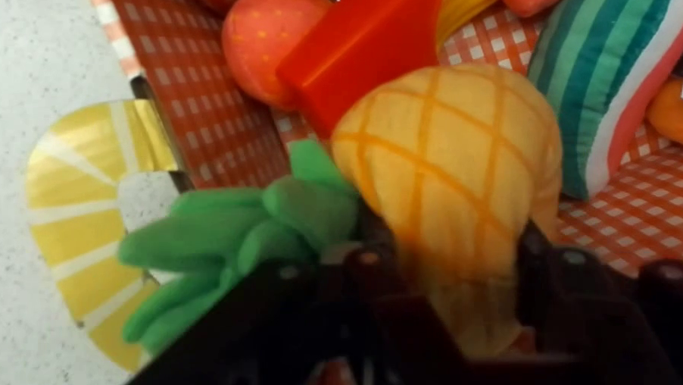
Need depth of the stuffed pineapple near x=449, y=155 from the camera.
approx. 14.1 centimetres
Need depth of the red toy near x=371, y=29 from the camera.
approx. 18.2 centimetres
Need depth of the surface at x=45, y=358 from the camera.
approx. 26.5 centimetres
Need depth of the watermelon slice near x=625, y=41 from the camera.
approx. 20.8 centimetres
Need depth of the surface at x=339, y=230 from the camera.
approx. 14.1 centimetres
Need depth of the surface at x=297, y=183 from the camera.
approx. 14.3 centimetres
